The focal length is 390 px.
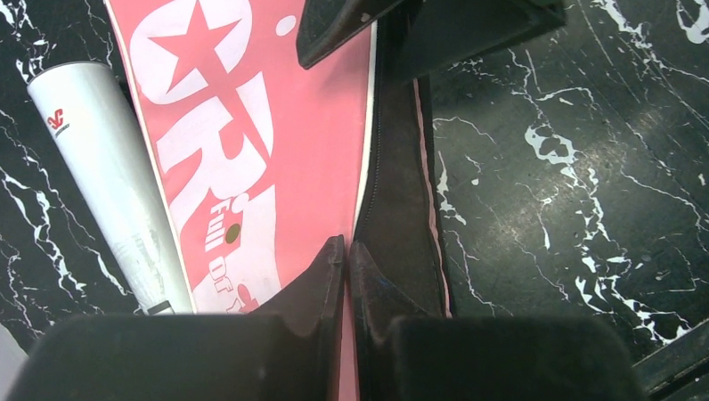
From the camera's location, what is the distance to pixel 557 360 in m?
0.031

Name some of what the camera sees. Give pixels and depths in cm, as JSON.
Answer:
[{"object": "white-grey tube", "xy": [106, 181], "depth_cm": 30.6}]

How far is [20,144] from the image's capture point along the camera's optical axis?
38.7cm

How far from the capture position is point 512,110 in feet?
1.002

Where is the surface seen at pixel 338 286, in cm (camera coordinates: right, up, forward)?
(-0.4, -2.2, 9.9)

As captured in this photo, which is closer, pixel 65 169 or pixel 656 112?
pixel 656 112

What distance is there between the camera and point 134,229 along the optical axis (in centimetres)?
30.6

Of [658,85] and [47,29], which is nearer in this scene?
[658,85]

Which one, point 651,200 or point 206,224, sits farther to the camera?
point 651,200

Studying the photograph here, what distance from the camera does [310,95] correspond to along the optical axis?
0.675 ft

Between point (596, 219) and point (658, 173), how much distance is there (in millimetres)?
56

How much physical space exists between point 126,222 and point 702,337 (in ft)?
1.526

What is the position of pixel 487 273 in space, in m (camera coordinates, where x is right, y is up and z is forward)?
(0.111, -0.060, 0.322)

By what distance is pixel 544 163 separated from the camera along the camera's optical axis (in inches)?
12.03

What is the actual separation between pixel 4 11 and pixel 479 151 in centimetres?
47.2

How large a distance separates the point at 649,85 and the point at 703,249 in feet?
0.433

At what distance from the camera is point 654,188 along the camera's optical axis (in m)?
0.294

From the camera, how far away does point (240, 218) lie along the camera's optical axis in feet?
0.717
